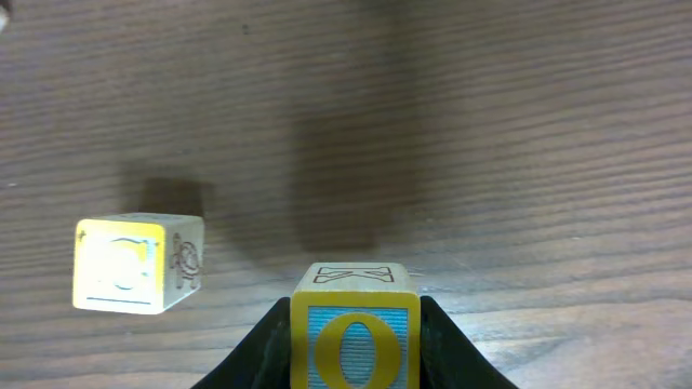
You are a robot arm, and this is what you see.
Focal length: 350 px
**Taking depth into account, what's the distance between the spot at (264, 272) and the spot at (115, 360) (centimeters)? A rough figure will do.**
7 centimeters.

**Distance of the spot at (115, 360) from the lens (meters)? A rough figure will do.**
0.15 meters.

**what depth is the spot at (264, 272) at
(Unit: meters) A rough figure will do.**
0.14 meters.

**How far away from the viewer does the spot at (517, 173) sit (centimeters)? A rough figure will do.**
14 centimeters.

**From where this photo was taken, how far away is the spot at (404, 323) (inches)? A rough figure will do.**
3 inches.

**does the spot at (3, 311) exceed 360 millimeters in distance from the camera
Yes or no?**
No.

